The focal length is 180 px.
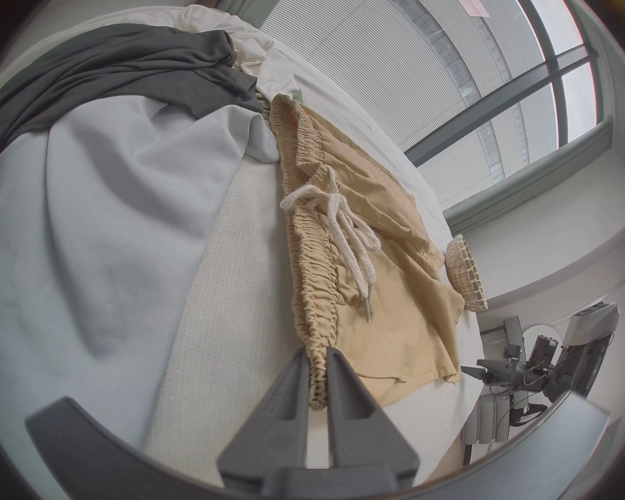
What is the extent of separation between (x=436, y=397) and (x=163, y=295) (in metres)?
0.365

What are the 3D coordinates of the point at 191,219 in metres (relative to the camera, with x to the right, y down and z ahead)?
(-0.072, -0.019, 0.096)

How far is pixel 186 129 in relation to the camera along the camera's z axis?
9.4 cm

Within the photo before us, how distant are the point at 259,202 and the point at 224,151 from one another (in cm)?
5.0

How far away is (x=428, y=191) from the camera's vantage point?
1030 mm

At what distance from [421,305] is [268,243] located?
24.5 centimetres

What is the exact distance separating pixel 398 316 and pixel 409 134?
4.807 feet

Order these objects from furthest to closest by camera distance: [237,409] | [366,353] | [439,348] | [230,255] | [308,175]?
1. [439,348]
2. [308,175]
3. [366,353]
4. [230,255]
5. [237,409]

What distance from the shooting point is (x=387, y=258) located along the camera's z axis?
219 millimetres

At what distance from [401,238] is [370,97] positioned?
120.1cm

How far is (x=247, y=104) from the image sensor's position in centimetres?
12.6

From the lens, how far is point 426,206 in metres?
0.665

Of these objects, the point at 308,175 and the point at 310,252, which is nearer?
the point at 310,252

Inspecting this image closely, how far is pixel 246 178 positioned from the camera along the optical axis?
0.146 meters

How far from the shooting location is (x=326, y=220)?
0.133 m

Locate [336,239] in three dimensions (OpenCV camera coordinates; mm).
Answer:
(17, -7, 124)

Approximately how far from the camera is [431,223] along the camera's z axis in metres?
0.602

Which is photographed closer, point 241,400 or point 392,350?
point 241,400

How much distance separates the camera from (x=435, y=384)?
0.211 metres

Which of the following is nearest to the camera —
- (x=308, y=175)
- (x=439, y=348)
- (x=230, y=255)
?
(x=230, y=255)

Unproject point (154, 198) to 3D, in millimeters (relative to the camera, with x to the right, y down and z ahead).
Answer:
(-85, -28, 78)

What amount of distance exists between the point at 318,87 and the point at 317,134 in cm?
39.7

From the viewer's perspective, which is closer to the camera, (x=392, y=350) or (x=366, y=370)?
(x=366, y=370)
